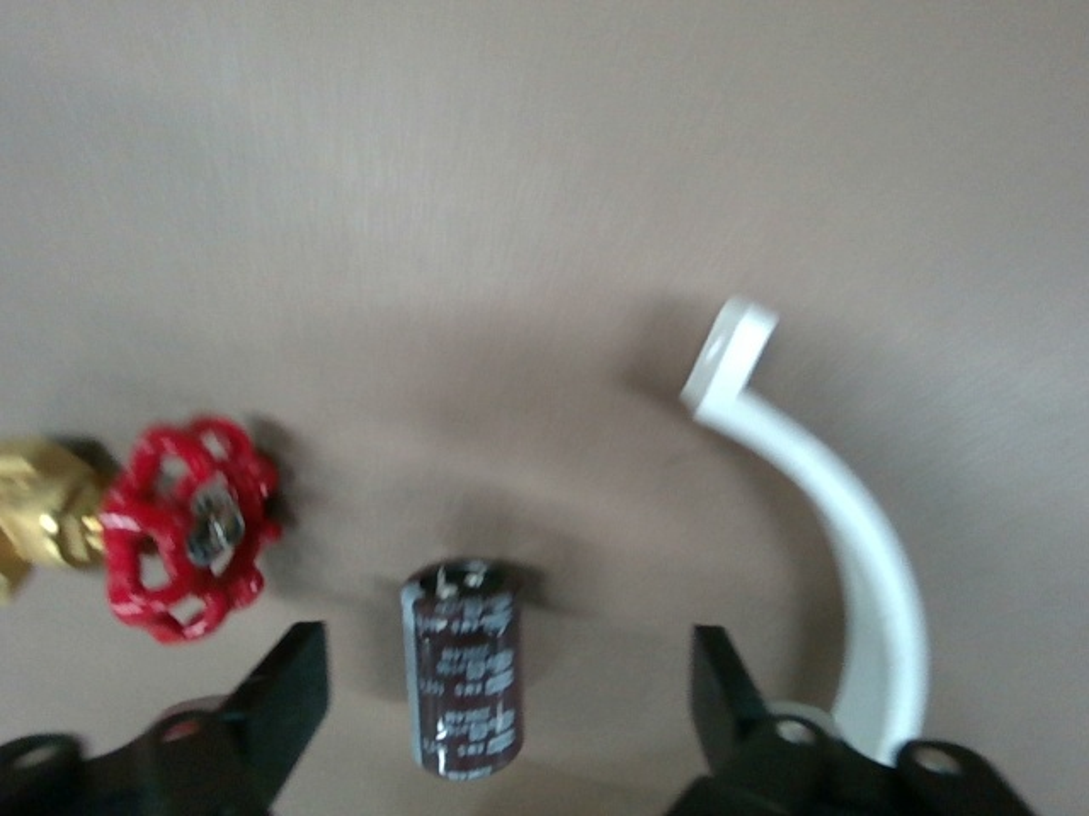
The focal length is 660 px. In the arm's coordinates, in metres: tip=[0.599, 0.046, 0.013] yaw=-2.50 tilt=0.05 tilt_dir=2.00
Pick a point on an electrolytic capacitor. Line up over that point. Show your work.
Electrolytic capacitor: pixel (461, 670)
Spot straight below the gripper: (508, 664)
Gap right in the picture ≈ -0.010 m
Gap up in the picture ≈ 0.003 m
Picture right, in the arm's axes = (cos(yaw), sin(yaw)) = (cos(-2.50), sin(-2.50)) = (-0.801, -0.598)
Picture up, in the arm's axes = (-sin(yaw), cos(yaw)) = (0.598, -0.801)
Move = gap right × picture right + gap up × picture up = -0.010 × (-0.801, -0.598) + 0.003 × (0.598, -0.801) = (0.010, 0.004) m
Target = tip + move = (0.599, 0.046) + (0.010, 0.004) = (0.609, 0.050) m
Length of the move = √(0.010² + 0.004²) = 0.011 m
Already lined up (within 0.02 m)? 0.011 < 0.02, so yes
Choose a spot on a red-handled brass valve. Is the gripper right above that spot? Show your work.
Red-handled brass valve: pixel (179, 527)
Spot straight below the gripper: (508, 664)
Gap right in the picture ≈ -0.066 m
Gap up in the picture ≈ 0.044 m
Picture right, in the arm's axes = (cos(yaw), sin(yaw)) = (cos(-2.50), sin(-2.50)) = (-0.801, -0.598)
Picture up, in the arm's axes = (-sin(yaw), cos(yaw)) = (0.598, -0.801)
Move = gap right × picture right + gap up × picture up = -0.066 × (-0.801, -0.598) + 0.044 × (0.598, -0.801) = (0.079, 0.004) m
Target = tip + move = (0.599, 0.046) + (0.079, 0.004) = (0.678, 0.050) m
Length of the move = √(0.079² + 0.004²) = 0.079 m
Lined up (within 0.02 m)? 0.079 ≥ 0.02, so no
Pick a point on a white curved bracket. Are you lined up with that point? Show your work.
White curved bracket: pixel (841, 527)
Spot straight below the gripper: (508, 664)
Gap right in the picture ≈ 0.080 m
Gap up in the picture ≈ 0.034 m
Picture right, in the arm's axes = (cos(yaw), sin(yaw)) = (cos(-2.50), sin(-2.50)) = (-0.801, -0.598)
Picture up, in the arm's axes = (-sin(yaw), cos(yaw)) = (0.598, -0.801)
Move = gap right × picture right + gap up × picture up = 0.080 × (-0.801, -0.598) + 0.034 × (0.598, -0.801) = (-0.044, -0.075) m
Target = tip + move = (0.599, 0.046) + (-0.044, -0.075) = (0.555, -0.029) m
Length of the move = √((-0.044)² + (-0.075)²) = 0.087 m
Lined up (within 0.02 m)? 0.087 ≥ 0.02, so no
